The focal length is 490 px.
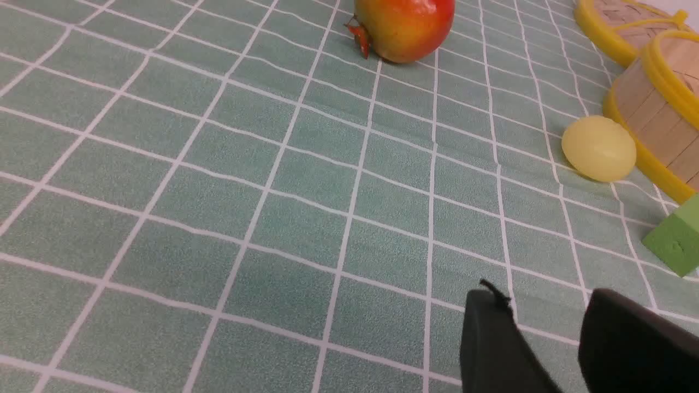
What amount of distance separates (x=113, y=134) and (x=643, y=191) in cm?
36.9

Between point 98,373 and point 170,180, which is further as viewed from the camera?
point 170,180

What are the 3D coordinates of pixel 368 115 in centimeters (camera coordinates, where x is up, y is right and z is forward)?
(5.9, 1.2, 33.5)

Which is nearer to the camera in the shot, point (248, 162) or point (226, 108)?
point (248, 162)

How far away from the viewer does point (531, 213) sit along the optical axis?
319 mm

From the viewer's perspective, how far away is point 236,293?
8.51 inches

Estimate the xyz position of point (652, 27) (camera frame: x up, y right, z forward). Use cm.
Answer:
(20.2, 34.7, 57.0)

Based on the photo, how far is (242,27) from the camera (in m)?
0.36

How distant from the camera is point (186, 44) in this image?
0.32m

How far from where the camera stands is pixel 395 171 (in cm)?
30.5

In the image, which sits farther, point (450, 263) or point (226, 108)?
point (226, 108)

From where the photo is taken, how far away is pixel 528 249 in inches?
11.61

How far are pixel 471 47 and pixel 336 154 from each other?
230 mm

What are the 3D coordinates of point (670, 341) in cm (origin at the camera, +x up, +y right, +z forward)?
(-2.6, 5.9, 9.2)

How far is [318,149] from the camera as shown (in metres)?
0.30

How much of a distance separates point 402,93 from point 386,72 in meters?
0.03

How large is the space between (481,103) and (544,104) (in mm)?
70

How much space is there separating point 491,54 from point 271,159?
276 millimetres

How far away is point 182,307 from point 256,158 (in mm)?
99

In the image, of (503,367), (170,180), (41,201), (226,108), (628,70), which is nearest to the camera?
(503,367)

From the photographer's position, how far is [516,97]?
0.42 m

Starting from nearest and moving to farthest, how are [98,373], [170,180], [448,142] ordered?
1. [98,373]
2. [170,180]
3. [448,142]

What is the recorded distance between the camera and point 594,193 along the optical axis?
0.36 m
